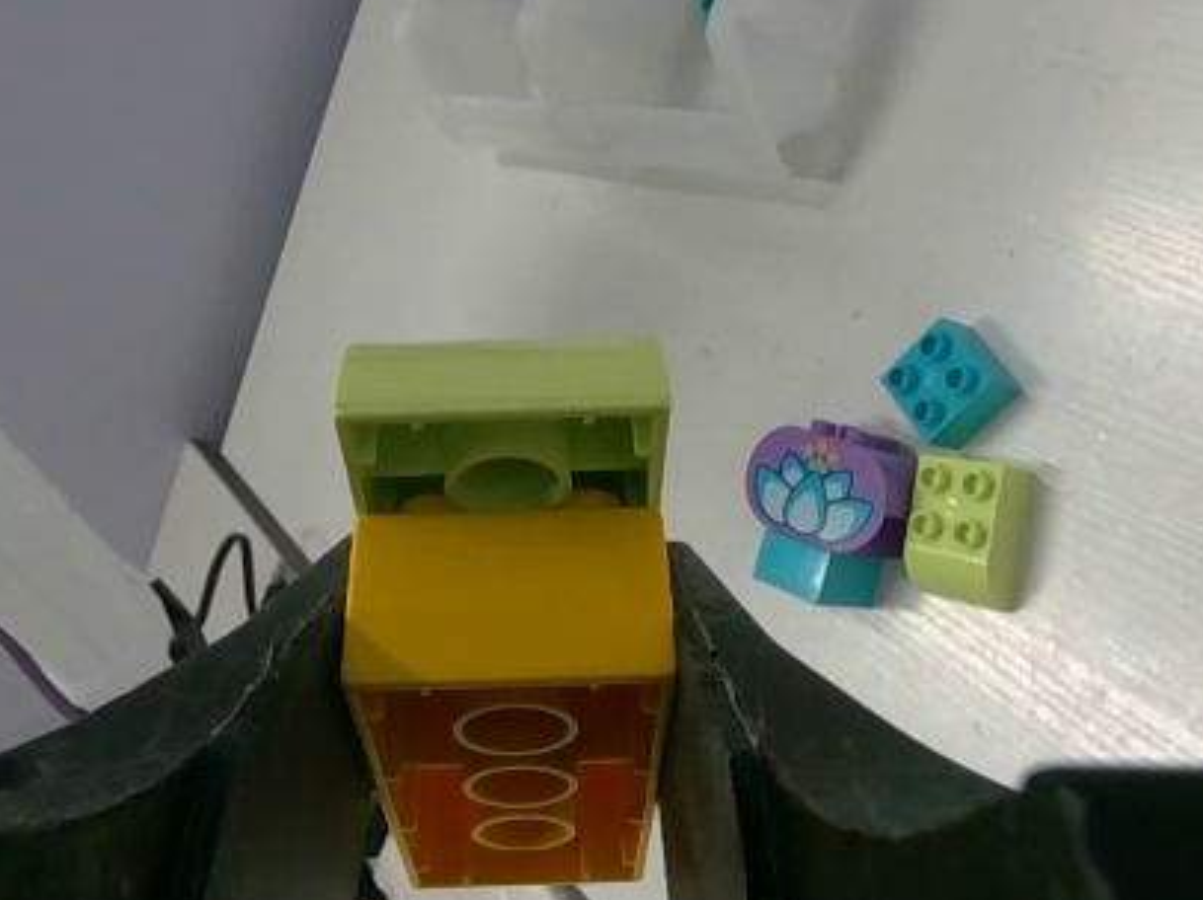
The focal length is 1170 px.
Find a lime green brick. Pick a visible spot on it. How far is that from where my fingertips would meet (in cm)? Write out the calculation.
Where the fingertips would meet: at (519, 562), depth ≈ 14.9 cm
Lime green brick: at (970, 519), depth ≈ 37.0 cm
Forward = object depth - fingertip depth = 37.0 - 14.9 = 22.1 cm
Right of the fingertips ≈ 13.6 cm
Down from the fingertips ≈ 1.4 cm
Distance = sqrt(forward^2 + right^2 + down^2) = sqrt(22.1^2 + 13.6^2 + 1.4^2) = 26.0 cm
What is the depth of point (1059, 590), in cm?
36.8
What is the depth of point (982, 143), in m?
0.410
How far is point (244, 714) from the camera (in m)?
0.087
